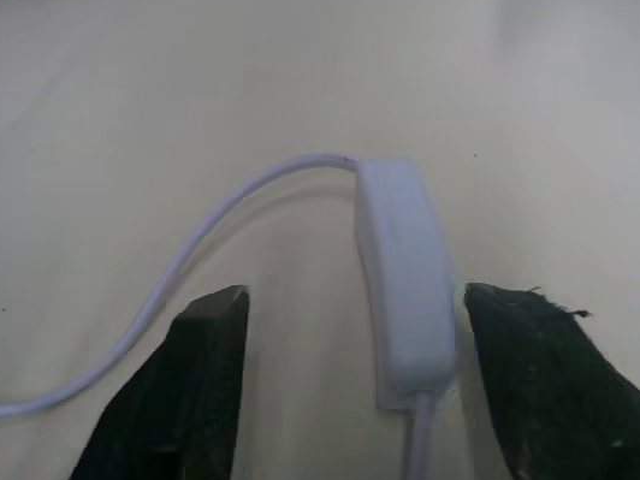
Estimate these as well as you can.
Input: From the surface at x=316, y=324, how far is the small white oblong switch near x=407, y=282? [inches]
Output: I get 1.4 in.
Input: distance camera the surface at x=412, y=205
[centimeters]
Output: Its depth is about 10.7 cm.
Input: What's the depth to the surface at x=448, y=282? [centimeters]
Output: Roughly 9.5 cm from the viewpoint.
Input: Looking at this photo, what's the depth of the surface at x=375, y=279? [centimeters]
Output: Its depth is about 10.4 cm.
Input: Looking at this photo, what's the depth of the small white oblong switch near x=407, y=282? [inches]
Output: Around 3.7 in.
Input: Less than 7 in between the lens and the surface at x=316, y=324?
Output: Yep
